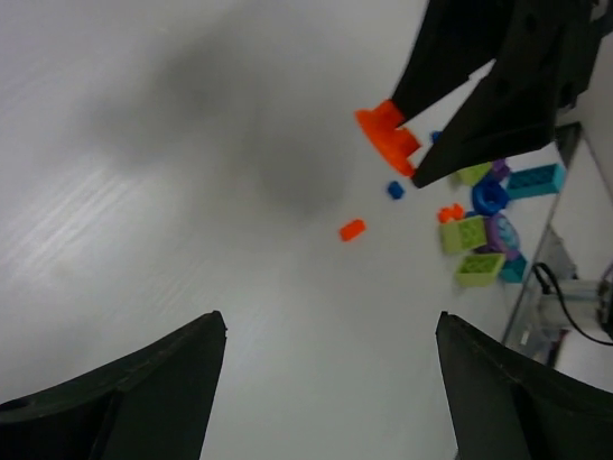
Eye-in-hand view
How about the lime green brick at (480, 269), does it exceed 8 centimetres across? (Y/N) N
I'm wondering how far the lime green brick at (480, 269) is from the small blue brick at (544, 180). Tell me briefly. Around 15 centimetres.
Guess how far the lime green brick at (480, 269) is from the lens. Answer in a sentence. I'd say 47 centimetres.
Work out how far the small blue brick at (544, 180) is from the camera's viewpoint. Tell me briefly. Estimated at 52 centimetres.
